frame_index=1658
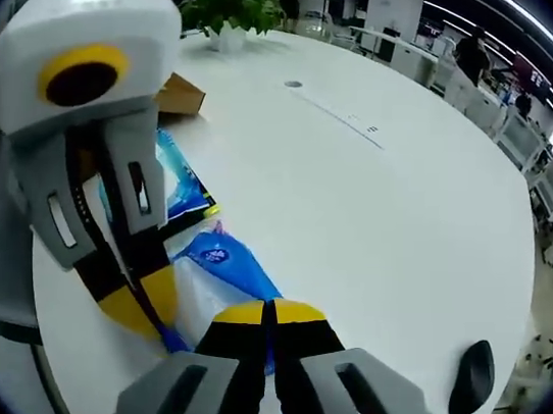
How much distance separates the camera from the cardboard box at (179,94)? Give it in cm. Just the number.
26.8

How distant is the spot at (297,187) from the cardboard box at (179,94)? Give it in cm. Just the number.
22.5

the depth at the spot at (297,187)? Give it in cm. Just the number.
25.0

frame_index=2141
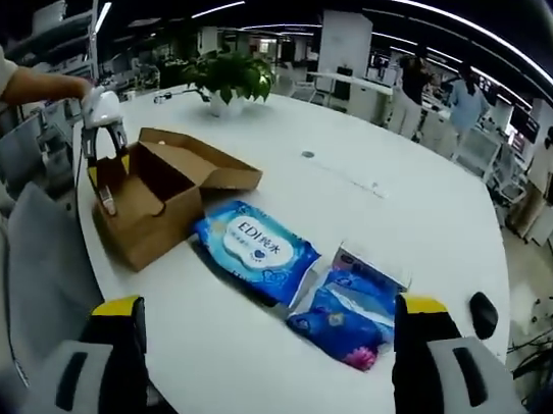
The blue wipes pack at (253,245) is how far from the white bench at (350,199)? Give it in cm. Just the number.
26.5

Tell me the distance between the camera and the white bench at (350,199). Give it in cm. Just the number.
46.5

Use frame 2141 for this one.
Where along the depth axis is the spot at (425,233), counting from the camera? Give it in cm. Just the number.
39.7

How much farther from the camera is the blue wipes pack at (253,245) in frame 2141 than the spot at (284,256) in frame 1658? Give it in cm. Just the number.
10.6

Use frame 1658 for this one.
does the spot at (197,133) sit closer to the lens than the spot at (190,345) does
No.

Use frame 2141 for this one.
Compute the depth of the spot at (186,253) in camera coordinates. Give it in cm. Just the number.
32.6

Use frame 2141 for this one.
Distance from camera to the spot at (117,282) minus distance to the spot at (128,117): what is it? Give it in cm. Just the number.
-65.1

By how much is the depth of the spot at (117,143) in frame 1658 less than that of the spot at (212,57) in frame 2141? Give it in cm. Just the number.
55.6

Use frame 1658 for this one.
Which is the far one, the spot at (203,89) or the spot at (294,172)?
spot at (203,89)

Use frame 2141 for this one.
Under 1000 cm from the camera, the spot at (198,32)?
Yes.

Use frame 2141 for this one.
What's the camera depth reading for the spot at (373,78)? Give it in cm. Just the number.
430.5

